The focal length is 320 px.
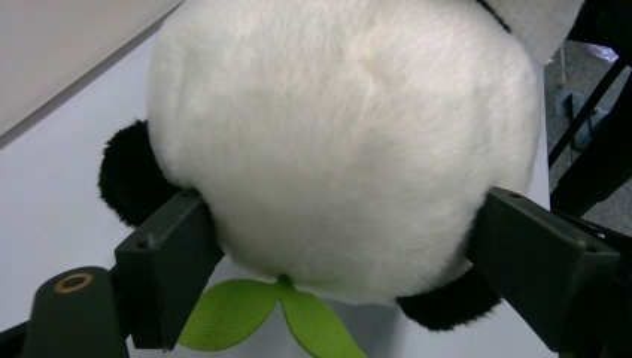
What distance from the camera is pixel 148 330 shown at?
0.212 ft

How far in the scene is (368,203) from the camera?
7.5 centimetres

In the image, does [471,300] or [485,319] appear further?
[485,319]

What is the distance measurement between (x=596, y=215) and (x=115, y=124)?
51.68 inches

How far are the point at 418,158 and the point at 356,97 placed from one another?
0.90 inches

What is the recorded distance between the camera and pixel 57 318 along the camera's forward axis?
49mm

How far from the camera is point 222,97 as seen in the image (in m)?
0.077

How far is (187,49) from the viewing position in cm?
8.2

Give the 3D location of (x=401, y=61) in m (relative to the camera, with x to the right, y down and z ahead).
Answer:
(0.019, -0.026, 0.071)

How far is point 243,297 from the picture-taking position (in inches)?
3.39

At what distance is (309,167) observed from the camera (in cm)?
7.4

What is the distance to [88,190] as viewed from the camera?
17.8cm

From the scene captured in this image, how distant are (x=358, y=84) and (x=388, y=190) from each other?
0.026m

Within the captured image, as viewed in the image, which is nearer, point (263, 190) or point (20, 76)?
point (263, 190)

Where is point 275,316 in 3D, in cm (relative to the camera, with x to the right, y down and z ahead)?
(-1.9, 6.5, 15.2)

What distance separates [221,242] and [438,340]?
11.8 cm

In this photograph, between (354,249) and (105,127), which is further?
(105,127)

